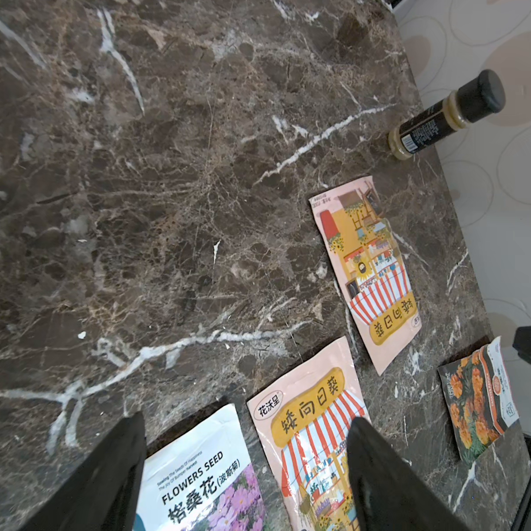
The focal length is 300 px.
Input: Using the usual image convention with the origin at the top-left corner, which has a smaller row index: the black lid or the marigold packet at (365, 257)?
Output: The black lid.
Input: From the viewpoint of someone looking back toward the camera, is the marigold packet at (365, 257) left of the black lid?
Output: No.
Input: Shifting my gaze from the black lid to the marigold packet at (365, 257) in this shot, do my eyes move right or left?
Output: Left.
